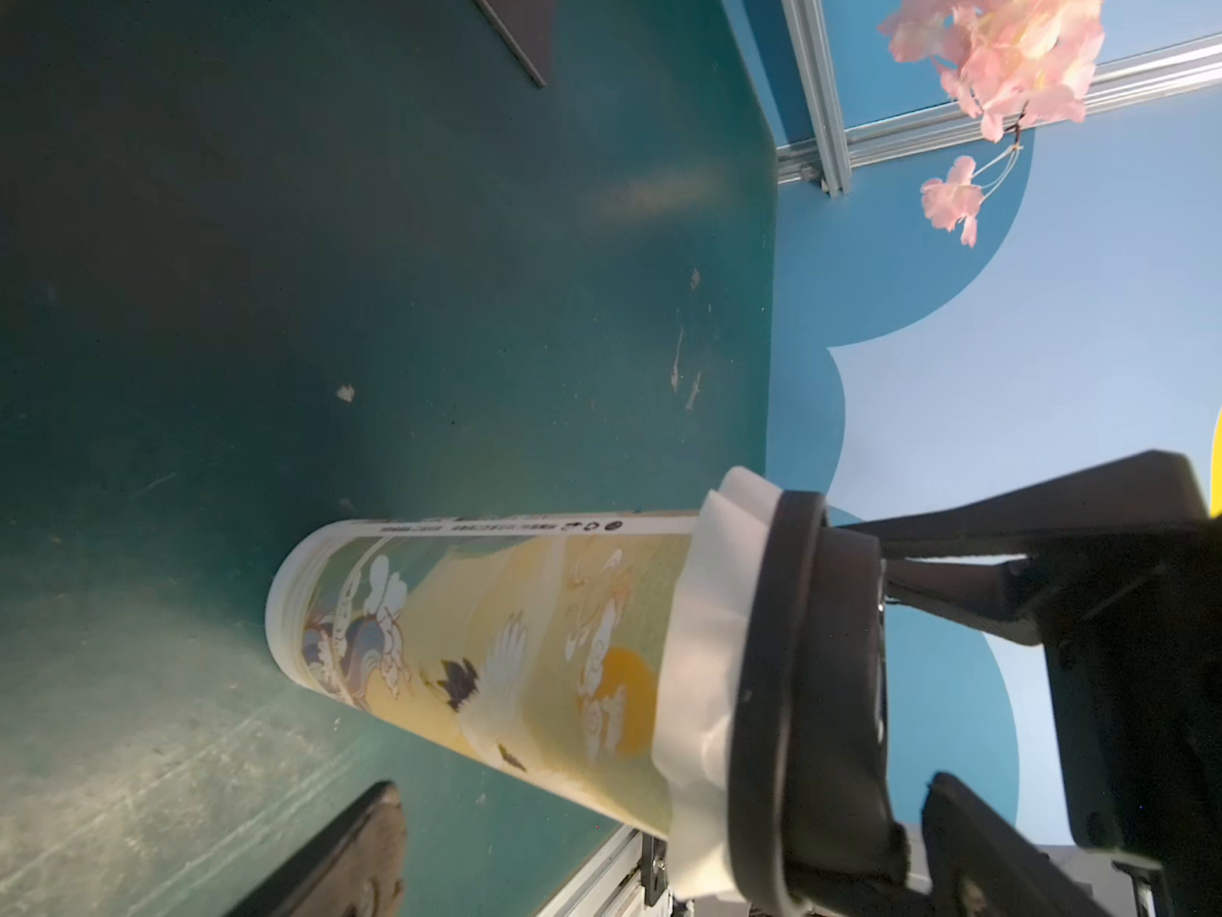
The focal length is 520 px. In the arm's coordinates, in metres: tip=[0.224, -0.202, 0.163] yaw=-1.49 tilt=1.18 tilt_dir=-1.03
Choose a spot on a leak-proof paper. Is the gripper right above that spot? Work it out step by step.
Leak-proof paper: at (707, 630)
Going straight down, the gripper lands at: (561, 735)
Offset right in the picture ≈ 0.004 m
Offset up in the picture ≈ 0.023 m
Picture right, in the arm's axes = (cos(yaw), sin(yaw)) = (cos(-1.49), sin(-1.49)) = (0.081, -0.997)
Picture up, in the arm's axes = (-sin(yaw), cos(yaw)) = (0.997, 0.081)
Move = offset right × picture right + offset up × picture up = 0.004 × (0.081, -0.997) + 0.023 × (0.997, 0.081) = (0.023, -0.002) m
Goal = tip + move = (0.224, -0.202) + (0.023, -0.002) = (0.247, -0.204) m
Distance to move = √(0.023² + (-0.002)²) = 0.023 m
Lined up (within 0.02 m)? 0.023 ≥ 0.02, so no
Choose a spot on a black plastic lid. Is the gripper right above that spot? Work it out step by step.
Black plastic lid: at (785, 692)
Going straight down, the gripper lands at: (561, 735)
Offset right in the picture ≈ 0.002 m
Offset up in the picture ≈ 0.015 m
Picture right, in the arm's axes = (cos(yaw), sin(yaw)) = (cos(-1.49), sin(-1.49)) = (0.081, -0.997)
Picture up, in the arm's axes = (-sin(yaw), cos(yaw)) = (0.997, 0.081)
Move = offset right × picture right + offset up × picture up = 0.002 × (0.081, -0.997) + 0.015 × (0.997, 0.081) = (0.015, -0.001) m
Goal = tip + move = (0.224, -0.202) + (0.015, -0.001) = (0.239, -0.203) m
Distance to move = √(0.015² + (-0.001)²) = 0.015 m
Lined up (within 0.02 m)? 0.015 < 0.02, so yes
